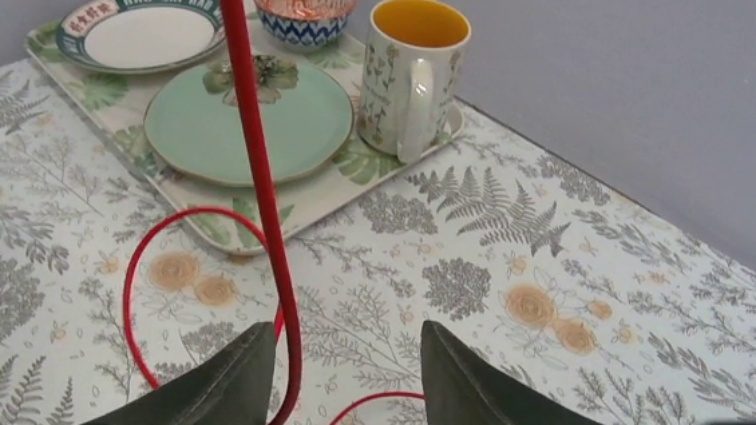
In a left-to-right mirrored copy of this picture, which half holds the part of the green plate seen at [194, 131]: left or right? Right.
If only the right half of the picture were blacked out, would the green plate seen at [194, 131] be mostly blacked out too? No.
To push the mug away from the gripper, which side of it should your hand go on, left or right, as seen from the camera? Left.
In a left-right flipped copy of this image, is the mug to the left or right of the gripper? Left.
